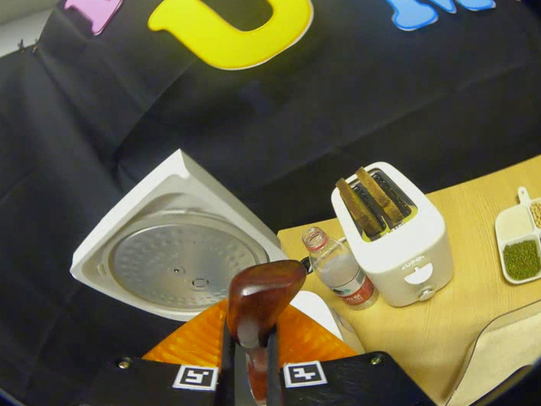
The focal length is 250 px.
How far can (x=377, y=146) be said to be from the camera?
49.5 centimetres

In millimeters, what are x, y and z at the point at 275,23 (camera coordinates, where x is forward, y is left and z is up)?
(347, -20, 385)

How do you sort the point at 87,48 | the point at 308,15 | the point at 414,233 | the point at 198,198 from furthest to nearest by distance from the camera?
the point at 87,48 > the point at 308,15 > the point at 414,233 > the point at 198,198

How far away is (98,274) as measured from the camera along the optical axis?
0.235 m

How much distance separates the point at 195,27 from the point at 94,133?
50.4cm

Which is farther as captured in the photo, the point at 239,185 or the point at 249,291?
the point at 239,185

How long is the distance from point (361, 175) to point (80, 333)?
40.33 inches

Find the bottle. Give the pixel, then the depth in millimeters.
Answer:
[342, 273], 306 millimeters

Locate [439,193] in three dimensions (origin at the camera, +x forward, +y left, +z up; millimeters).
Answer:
(438, -368, 20)

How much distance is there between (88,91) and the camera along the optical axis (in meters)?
0.508

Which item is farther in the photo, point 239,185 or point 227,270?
point 239,185

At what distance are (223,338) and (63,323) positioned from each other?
0.915 m

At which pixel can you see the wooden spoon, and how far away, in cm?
(260,301), 8.7 cm

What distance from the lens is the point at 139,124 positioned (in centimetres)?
56.5

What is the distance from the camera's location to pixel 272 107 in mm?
494

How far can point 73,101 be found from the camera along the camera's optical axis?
0.535 meters

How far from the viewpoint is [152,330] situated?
784mm

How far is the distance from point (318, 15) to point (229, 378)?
1.816 ft

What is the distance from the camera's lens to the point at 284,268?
9.2 cm
